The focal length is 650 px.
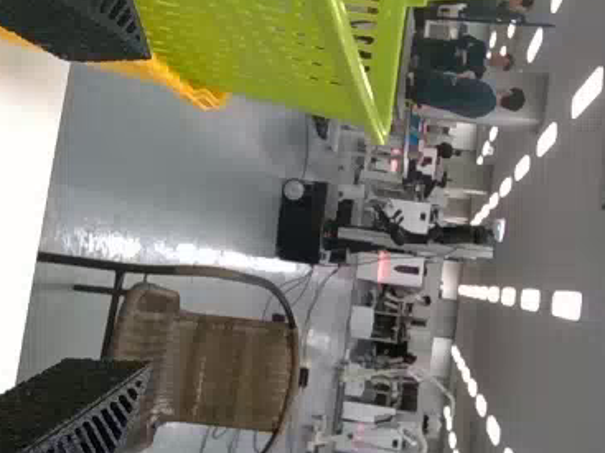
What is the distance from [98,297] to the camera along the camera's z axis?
7.452ft

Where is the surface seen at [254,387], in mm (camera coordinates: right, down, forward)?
(-134, 470, 1928)

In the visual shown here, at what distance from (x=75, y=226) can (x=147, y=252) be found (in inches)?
21.57

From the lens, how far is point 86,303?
7.226 ft

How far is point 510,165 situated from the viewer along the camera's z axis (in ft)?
29.972

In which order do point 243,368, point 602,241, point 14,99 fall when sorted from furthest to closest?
point 602,241, point 243,368, point 14,99

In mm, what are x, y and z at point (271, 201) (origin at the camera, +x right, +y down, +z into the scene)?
(-201, -169, 4428)

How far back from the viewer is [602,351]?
17.506 ft

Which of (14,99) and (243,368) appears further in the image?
(243,368)

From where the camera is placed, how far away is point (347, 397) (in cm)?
926.6

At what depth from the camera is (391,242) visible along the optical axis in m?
4.680

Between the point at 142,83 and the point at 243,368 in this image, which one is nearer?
the point at 243,368

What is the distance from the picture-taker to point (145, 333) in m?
1.695

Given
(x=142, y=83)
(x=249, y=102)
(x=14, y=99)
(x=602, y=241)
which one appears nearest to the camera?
(x=14, y=99)

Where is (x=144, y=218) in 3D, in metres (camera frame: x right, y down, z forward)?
(-0.591, -0.033, 2.533)

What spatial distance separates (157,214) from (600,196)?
15.308ft

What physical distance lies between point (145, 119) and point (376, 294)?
7.051m

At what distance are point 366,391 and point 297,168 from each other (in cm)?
515.1

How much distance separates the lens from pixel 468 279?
9300mm

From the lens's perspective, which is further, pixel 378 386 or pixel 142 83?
pixel 378 386

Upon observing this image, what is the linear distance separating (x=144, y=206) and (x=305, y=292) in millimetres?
3660

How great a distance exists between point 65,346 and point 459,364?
26.255ft

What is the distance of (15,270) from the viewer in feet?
2.112
